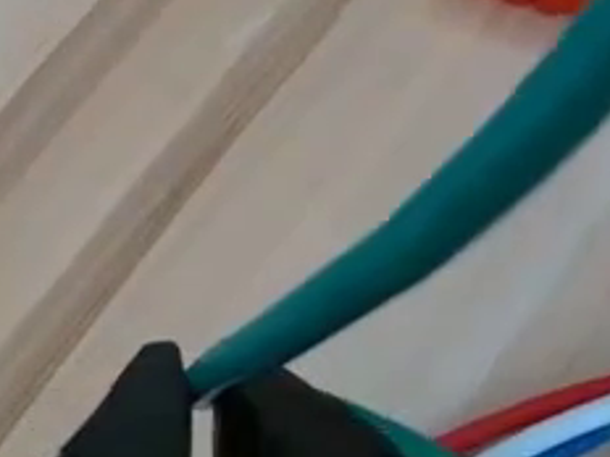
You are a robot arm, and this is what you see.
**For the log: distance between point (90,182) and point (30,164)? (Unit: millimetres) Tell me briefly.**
17 mm

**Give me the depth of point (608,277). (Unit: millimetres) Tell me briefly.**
Roughly 187 mm from the viewpoint.

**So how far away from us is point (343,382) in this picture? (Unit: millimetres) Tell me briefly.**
Maybe 180 mm.

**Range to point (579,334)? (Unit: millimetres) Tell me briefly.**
Looks like 183 mm.

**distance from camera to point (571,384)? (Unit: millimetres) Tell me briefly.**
It's roughly 176 mm from the lens.

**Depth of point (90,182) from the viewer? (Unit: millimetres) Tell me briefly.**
Estimated at 200 mm.

